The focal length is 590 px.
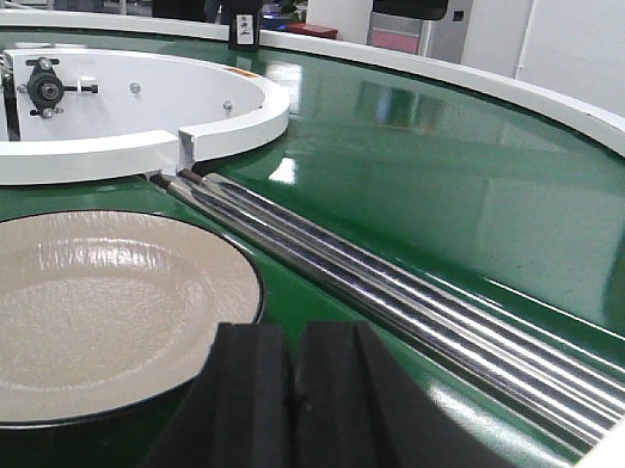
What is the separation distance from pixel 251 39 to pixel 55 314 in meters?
1.23

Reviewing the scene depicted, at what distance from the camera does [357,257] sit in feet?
1.72

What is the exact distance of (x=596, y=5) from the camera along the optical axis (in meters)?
3.12

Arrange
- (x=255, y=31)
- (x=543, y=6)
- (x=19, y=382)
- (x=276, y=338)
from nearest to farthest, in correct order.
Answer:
(x=276, y=338), (x=19, y=382), (x=255, y=31), (x=543, y=6)

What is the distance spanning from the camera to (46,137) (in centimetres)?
105.7

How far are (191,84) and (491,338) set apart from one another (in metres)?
0.80

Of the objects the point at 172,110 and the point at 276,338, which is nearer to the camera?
the point at 276,338

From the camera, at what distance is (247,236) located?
21.33 inches

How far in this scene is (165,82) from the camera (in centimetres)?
107.7

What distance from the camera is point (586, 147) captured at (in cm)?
91.7

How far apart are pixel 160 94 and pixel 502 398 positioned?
889mm

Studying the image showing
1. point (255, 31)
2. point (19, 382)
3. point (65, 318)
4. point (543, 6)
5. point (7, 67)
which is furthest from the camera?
point (543, 6)

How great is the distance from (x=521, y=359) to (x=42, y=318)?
310mm

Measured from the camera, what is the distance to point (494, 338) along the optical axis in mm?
431

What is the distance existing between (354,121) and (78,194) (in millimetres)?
486

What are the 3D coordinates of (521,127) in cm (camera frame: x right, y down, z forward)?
(34.8, -17.9, 99.9)

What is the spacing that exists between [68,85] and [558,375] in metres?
0.95

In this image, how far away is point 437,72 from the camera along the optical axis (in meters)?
1.33

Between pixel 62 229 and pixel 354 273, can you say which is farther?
pixel 354 273

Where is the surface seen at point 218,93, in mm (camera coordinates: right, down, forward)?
(-168, -251, 1042)

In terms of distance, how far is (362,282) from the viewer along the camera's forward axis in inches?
19.09

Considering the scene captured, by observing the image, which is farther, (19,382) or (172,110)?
(172,110)

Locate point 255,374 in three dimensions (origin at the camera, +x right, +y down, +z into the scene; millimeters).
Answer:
(-9, 22, 96)
